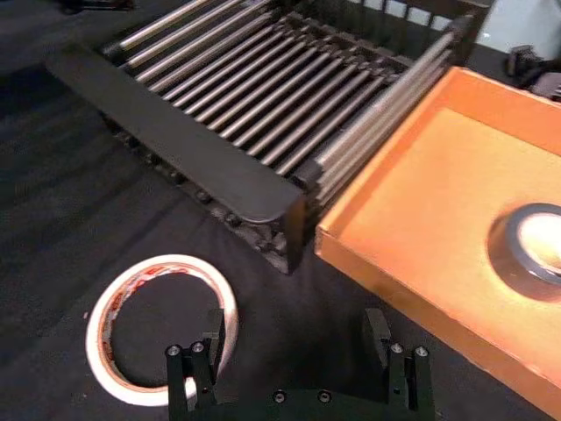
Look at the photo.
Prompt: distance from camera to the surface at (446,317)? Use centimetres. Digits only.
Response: 18.7

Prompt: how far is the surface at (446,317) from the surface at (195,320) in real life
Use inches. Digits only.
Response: 6.0

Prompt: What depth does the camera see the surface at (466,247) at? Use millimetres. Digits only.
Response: 244

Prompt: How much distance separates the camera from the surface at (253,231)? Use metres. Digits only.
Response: 0.250

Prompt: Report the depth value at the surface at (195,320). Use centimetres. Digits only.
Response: 22.7

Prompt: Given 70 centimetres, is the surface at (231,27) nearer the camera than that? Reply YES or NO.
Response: YES

